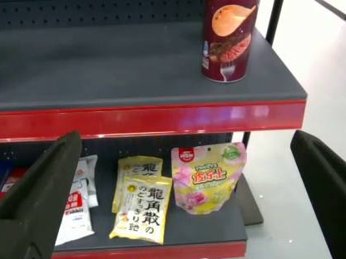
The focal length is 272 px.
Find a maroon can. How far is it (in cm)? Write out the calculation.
Location: (229, 37)
Opposite edges: (203, 36), (250, 42)
Size in pixels = sqrt((250 - 203)**2 + (42 - 36)**2) = 47 px
Physical size ~ 6.2 cm
Distance from the camera = focal length * physical size / size in pixels = 272 * 6.2 / 47 = 35.9 cm
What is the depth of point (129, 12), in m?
0.558
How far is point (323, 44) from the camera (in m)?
2.555
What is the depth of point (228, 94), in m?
0.363
